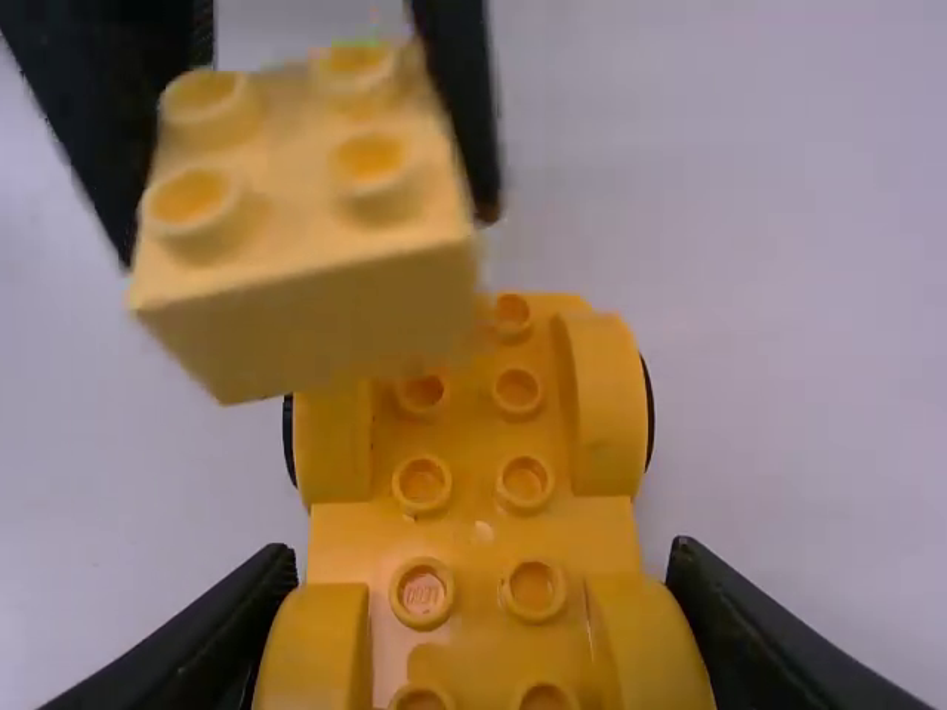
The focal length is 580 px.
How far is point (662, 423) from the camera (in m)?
0.120
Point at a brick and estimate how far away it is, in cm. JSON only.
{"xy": [298, 222], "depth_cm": 5.4}
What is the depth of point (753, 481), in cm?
11.2
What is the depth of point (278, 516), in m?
0.117
